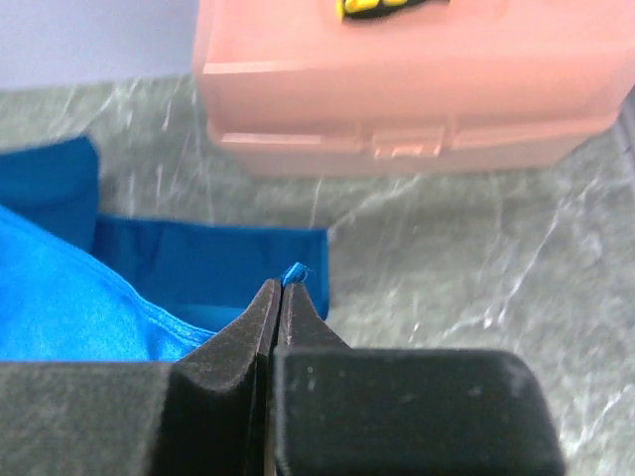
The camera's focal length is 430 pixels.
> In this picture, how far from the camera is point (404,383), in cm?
approximately 3.3 centimetres
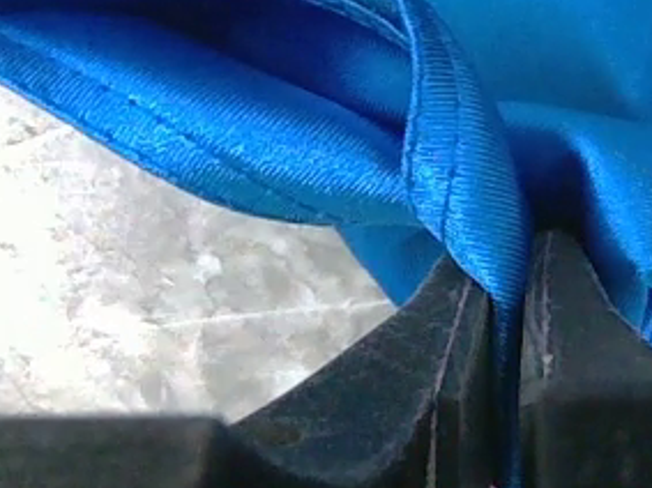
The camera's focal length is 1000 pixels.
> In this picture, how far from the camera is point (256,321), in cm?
approximately 18.5 centimetres
